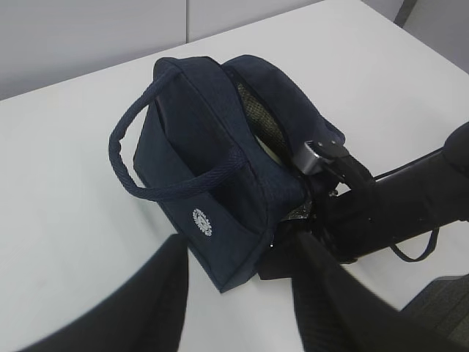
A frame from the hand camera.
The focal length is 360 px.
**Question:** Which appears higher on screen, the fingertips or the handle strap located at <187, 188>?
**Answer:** The handle strap located at <187, 188>

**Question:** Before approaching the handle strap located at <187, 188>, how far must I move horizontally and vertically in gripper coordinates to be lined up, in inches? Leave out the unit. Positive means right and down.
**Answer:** -1.6, 1.8

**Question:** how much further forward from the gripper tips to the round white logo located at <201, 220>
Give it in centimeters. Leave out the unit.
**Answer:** 21.3

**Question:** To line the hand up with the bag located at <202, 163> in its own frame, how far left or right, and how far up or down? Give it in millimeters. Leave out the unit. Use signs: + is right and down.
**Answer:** -33, 38

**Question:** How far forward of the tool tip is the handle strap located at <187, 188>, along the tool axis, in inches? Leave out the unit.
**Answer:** 6.5

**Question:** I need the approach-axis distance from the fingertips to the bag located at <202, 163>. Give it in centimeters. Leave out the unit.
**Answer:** 20.1

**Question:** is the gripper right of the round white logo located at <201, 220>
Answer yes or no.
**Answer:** Yes

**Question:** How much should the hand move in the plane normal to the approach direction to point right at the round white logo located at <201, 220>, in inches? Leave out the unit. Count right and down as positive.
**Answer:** -1.5, 4.1

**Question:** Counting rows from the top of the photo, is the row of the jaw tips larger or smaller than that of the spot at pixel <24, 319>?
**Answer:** Smaller

